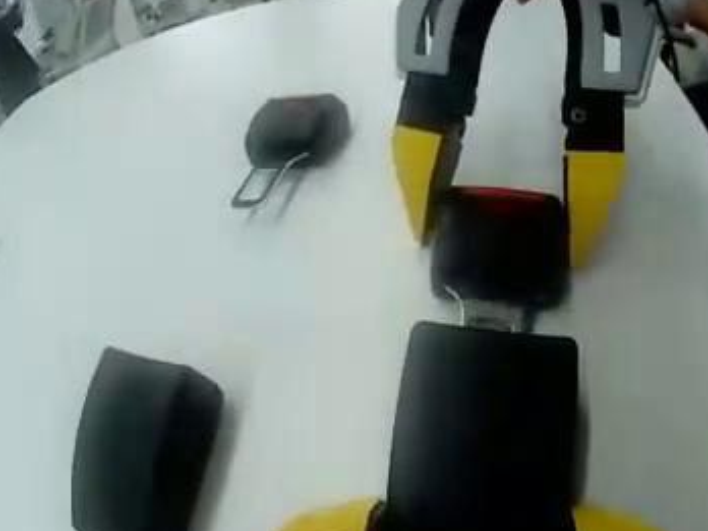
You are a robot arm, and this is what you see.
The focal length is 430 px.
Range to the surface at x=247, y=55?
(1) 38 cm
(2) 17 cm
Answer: 1
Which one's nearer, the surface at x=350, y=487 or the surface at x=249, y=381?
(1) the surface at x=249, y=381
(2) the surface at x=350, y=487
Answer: 2
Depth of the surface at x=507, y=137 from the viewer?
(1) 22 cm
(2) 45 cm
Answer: 1
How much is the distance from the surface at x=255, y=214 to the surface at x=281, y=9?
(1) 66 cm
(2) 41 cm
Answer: 2
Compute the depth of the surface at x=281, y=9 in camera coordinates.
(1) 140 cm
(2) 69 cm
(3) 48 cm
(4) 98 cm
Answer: 3
